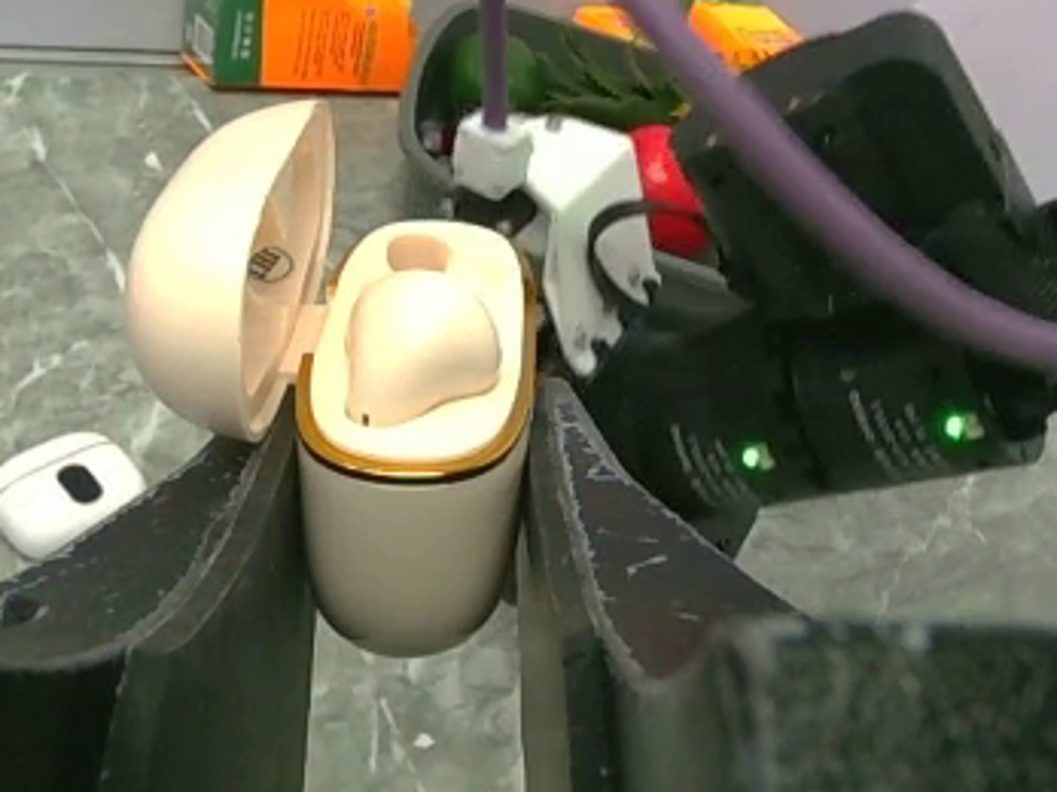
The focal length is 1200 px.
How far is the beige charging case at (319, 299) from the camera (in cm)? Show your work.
True size: about 5.0 cm
Opposite edges: (202, 145), (510, 550)
Size in the image = sqrt((510 - 202)^2 + (550 - 145)^2) = 509 px
Distance = focal length * true size / size in the image = 1200 * 5.0 / 509 = 11.8 cm
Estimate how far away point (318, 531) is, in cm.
11.4
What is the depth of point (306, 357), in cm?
11.9
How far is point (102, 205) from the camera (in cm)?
60.5
